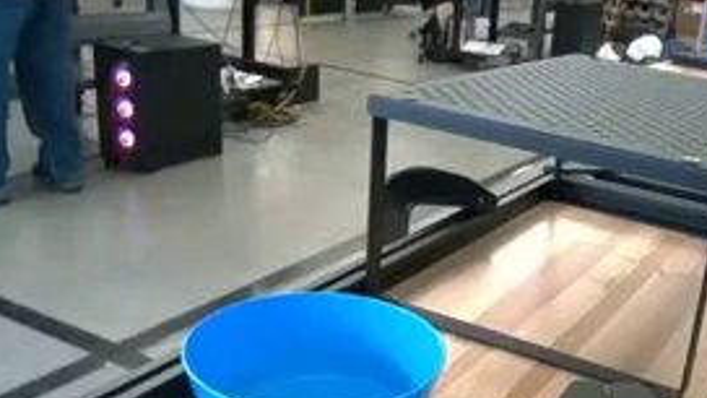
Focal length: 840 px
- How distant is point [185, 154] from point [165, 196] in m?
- approx. 0.31 m
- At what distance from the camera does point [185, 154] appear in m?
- approx. 3.20 m
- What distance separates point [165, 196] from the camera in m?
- approx. 2.93 m
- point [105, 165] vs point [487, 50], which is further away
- point [487, 50]
